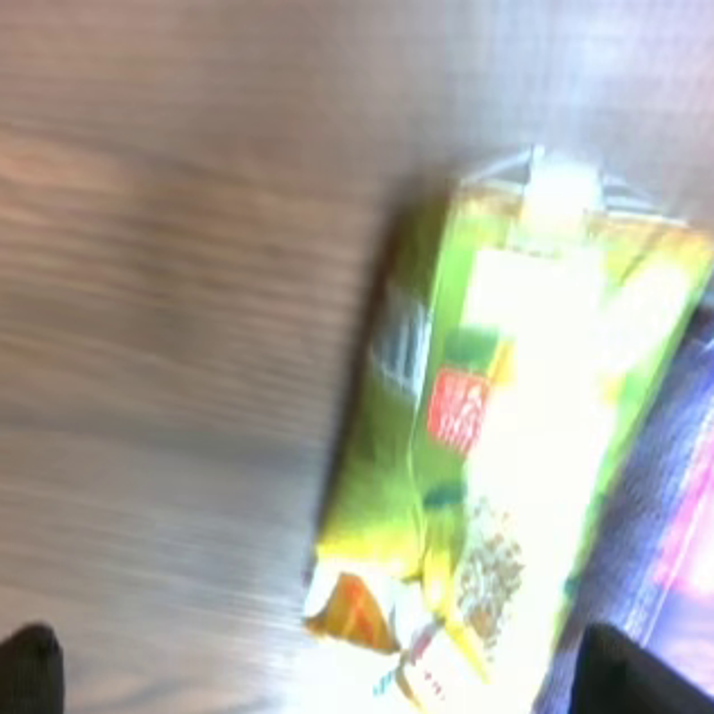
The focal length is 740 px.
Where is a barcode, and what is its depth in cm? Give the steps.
Pixel: (403, 324)
Opposite edges: (394, 383), (408, 297)
Apparent span = √((408 − 394)² + (383 − 297)²) = 87 px
Actual span ≈ 1.9 cm
Depth = focal length × actual span ÷ apparent span = 740 × 1.9 ÷ 87 = 16.2 cm
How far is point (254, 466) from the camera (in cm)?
20.6
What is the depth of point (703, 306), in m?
0.143
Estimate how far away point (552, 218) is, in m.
0.136
